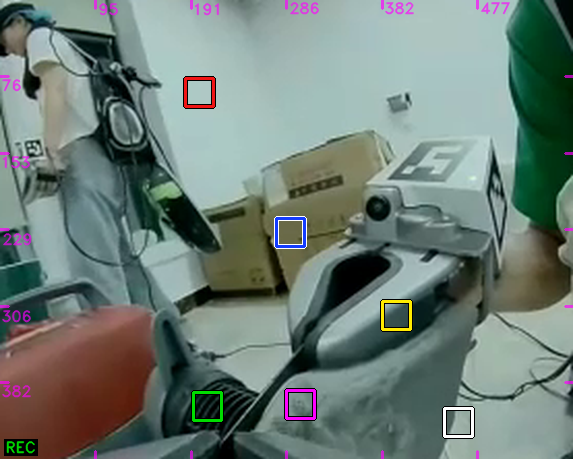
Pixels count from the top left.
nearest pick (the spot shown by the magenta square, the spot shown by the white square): the spot shown by the magenta square
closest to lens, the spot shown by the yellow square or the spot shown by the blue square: the spot shown by the yellow square
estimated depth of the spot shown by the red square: 2125 mm
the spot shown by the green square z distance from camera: 149 mm
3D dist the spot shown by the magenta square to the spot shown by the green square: 57 mm
